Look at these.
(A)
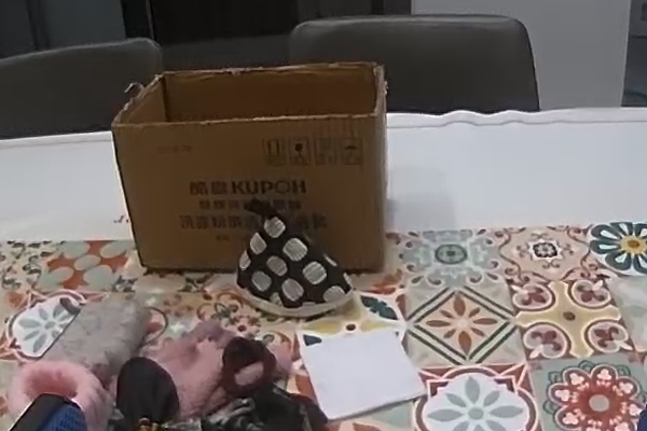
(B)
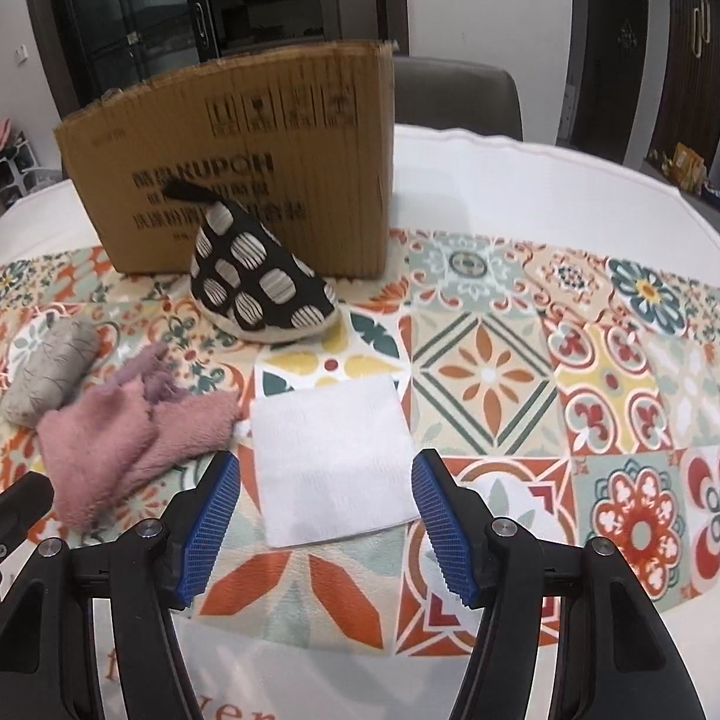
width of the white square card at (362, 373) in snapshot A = 3 inches
